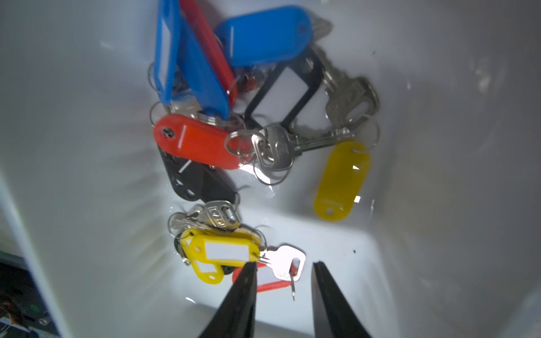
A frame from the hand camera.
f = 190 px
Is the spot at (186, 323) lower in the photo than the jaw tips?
Yes.

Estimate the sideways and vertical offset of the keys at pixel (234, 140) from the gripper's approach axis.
2.3 cm left, then 5.4 cm up.

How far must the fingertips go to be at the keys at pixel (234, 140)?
6.8 cm.

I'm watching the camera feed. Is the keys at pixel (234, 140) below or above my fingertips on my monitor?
Above.

